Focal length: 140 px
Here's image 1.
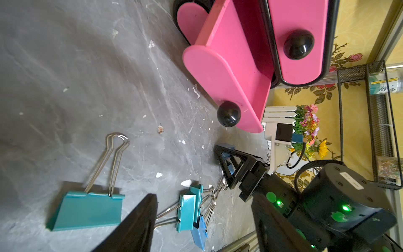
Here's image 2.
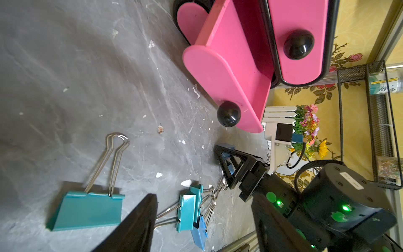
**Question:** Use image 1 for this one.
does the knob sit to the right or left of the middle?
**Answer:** right

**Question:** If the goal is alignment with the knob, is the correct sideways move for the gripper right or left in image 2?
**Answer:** right

